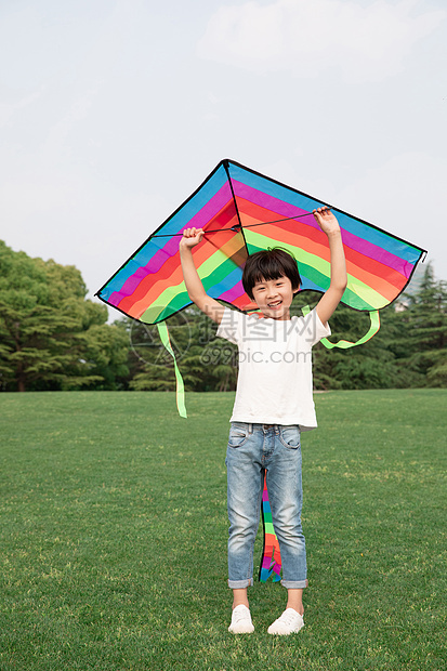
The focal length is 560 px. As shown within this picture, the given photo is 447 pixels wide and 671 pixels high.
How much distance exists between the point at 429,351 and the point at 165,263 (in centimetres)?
3921

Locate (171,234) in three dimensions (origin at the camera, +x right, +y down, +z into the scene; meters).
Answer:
(-0.34, -0.66, 3.66)

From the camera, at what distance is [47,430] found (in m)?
11.3

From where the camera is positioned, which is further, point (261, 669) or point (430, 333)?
point (430, 333)

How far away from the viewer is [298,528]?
288cm

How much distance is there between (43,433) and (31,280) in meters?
24.3

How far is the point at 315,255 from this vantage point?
3744 millimetres

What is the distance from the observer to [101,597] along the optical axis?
321 cm

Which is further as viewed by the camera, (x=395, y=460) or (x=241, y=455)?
(x=395, y=460)

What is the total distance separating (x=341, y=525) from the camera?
4.72 meters

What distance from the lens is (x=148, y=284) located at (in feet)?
13.0

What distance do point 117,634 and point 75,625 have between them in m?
0.27

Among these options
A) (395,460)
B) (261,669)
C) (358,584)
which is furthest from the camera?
(395,460)

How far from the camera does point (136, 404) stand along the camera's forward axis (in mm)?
16172

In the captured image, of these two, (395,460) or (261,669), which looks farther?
(395,460)

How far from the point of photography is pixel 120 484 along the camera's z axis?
6.50m

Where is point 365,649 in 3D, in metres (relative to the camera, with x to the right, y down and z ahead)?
(0.65, 1.45, 2.57)

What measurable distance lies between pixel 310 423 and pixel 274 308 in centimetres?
65

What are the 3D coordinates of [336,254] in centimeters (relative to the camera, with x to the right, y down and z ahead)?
(58, -41, 286)

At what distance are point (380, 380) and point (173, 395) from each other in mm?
22508

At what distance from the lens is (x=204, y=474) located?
7012 mm

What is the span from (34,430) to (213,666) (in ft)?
31.5

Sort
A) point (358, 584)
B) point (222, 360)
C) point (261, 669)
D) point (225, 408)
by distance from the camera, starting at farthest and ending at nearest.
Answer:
point (222, 360) > point (225, 408) > point (358, 584) > point (261, 669)
